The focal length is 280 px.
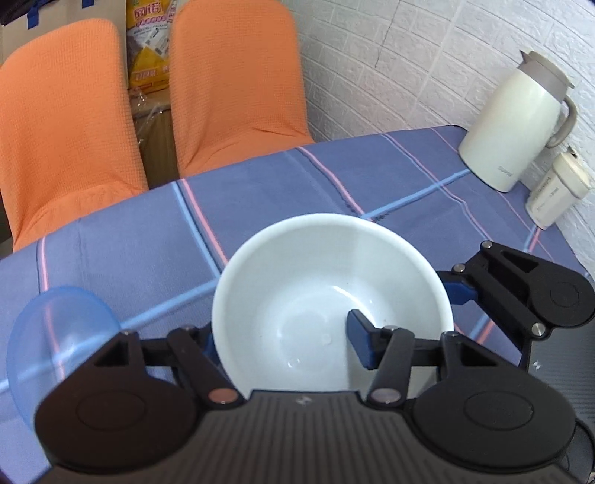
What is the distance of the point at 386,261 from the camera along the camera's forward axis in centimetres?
13.3

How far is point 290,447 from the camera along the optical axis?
0.044 metres

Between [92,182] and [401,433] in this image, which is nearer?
[401,433]

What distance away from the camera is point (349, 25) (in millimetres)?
608

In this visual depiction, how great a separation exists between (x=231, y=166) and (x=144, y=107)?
0.660m

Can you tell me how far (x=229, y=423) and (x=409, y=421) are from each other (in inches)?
1.59

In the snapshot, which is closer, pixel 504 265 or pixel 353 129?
pixel 504 265

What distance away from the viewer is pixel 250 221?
23.7 centimetres

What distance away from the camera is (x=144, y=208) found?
8.62 inches

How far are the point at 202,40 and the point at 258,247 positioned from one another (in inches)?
24.54

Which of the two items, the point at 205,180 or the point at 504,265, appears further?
the point at 205,180

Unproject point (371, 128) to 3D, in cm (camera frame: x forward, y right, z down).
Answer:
(73.0, 18.7, -34.1)

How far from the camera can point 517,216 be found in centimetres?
37.1

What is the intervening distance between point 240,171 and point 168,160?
69.3 centimetres

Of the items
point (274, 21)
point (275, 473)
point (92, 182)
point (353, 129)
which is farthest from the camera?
point (353, 129)

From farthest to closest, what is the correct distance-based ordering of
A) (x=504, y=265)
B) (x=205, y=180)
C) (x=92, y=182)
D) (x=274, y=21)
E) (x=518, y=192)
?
(x=274, y=21), (x=92, y=182), (x=518, y=192), (x=205, y=180), (x=504, y=265)

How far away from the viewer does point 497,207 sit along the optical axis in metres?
0.365

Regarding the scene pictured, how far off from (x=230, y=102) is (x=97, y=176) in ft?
1.199

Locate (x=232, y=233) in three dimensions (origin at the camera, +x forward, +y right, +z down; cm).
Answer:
(22.6, -6.2, -1.2)

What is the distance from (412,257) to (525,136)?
401mm

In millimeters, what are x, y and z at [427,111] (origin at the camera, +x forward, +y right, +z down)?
(567, 293, -330)

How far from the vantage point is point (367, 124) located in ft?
2.417

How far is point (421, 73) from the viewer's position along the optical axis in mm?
527
